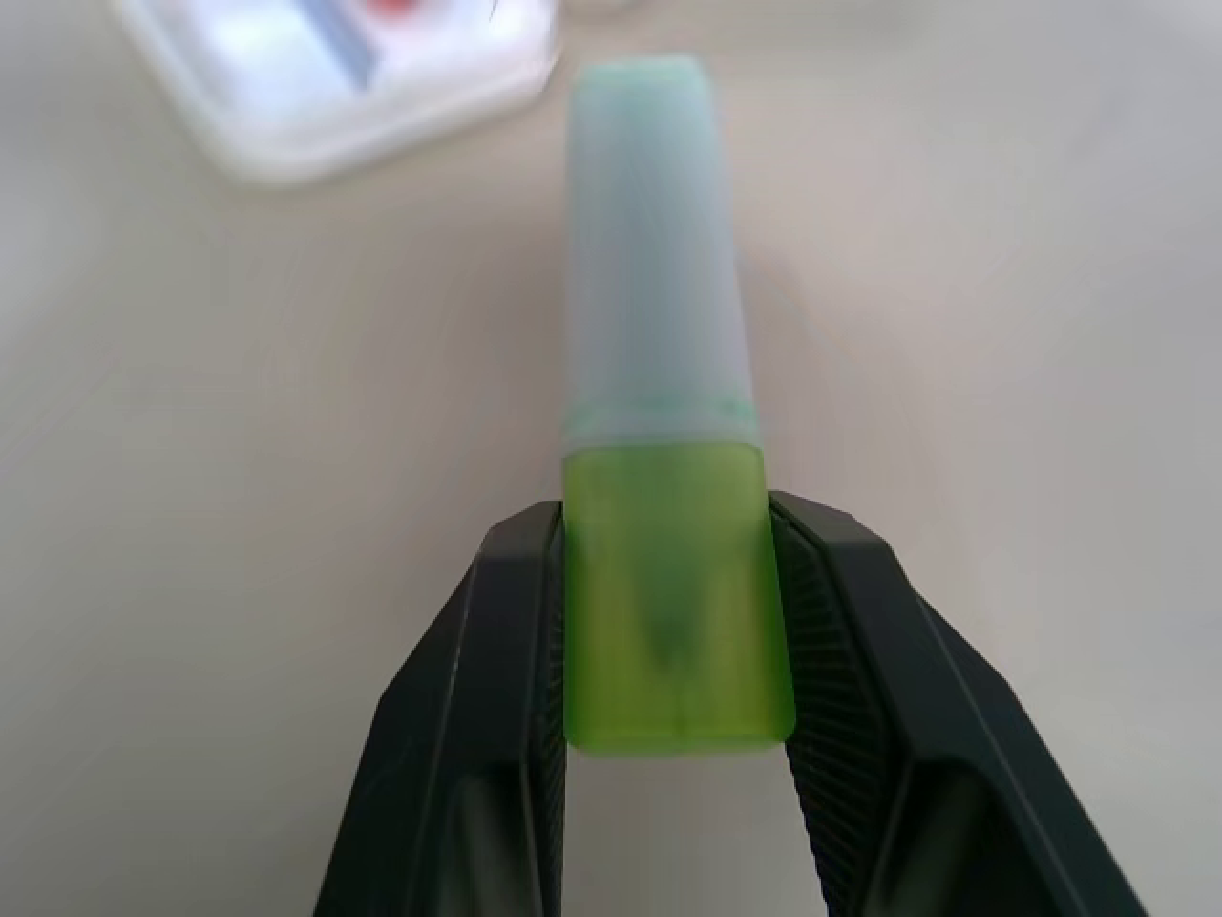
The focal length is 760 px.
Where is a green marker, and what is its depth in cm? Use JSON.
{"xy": [676, 660], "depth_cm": 8.0}
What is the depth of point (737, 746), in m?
0.078
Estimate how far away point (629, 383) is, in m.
0.092
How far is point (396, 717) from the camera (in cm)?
6.1
